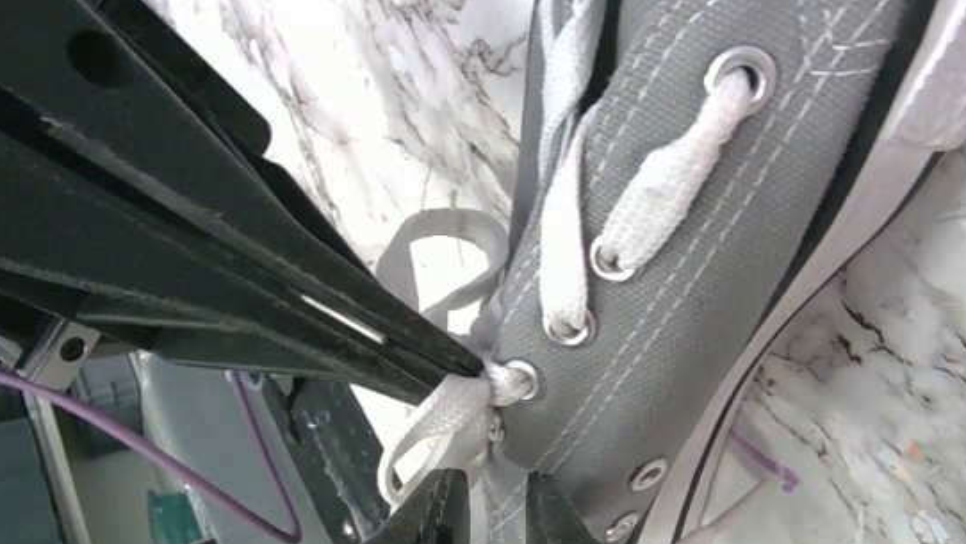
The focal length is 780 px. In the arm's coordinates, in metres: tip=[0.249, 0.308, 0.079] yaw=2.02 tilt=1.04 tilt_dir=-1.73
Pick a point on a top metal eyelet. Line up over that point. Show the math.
Top metal eyelet: at (747, 59)
Where the gripper would land: (724, 407)
Error right in the image ≈ 0.037 m
Error up in the image ≈ 0.074 m
Image right, in the arm's axes = (cos(yaw), sin(yaw)) = (cos(2.02), sin(2.02)) = (-0.434, 0.901)
Image up, in the arm's axes = (-sin(yaw), cos(yaw)) = (-0.901, -0.434)
Move = error right · image right + error up · image up = 0.037 · (-0.434, 0.901) + 0.074 · (-0.901, -0.434) = (-0.083, 0.001) m
Target = tip + move = (0.249, 0.308) + (-0.083, 0.001) = (0.166, 0.309) m
Distance to move = √((-0.083)² + 0.001²) = 0.083 m
Lined up before the move (within 0.02 m)? 0.083 ≥ 0.02, so no
